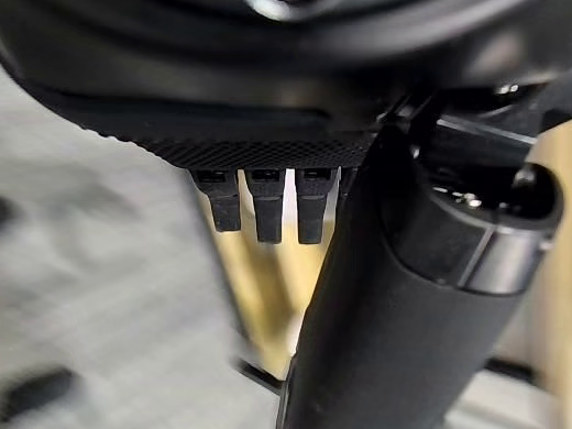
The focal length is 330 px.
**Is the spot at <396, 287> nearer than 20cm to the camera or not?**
Yes.

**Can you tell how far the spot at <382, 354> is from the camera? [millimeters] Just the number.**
71

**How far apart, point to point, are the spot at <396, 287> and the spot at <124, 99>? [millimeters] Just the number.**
61

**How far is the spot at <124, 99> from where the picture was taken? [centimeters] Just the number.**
6

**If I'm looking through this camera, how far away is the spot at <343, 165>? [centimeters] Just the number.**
8

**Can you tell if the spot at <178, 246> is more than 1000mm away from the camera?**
No.

